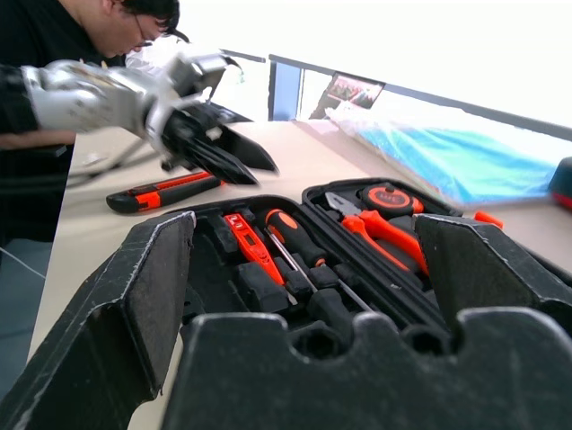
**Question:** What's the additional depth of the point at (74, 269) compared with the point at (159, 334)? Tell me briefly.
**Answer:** 0.218 m more distance.

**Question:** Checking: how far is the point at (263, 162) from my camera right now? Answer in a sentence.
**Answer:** It's 0.338 m away.

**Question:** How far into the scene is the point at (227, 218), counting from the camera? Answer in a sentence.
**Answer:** It's 0.327 m away.

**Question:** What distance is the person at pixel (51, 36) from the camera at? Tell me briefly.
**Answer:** Around 0.772 m.

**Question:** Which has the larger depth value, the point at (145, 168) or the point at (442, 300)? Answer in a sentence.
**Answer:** The point at (145, 168) is deeper.

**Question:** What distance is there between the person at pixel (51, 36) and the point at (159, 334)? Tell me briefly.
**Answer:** Approximately 0.955 m.

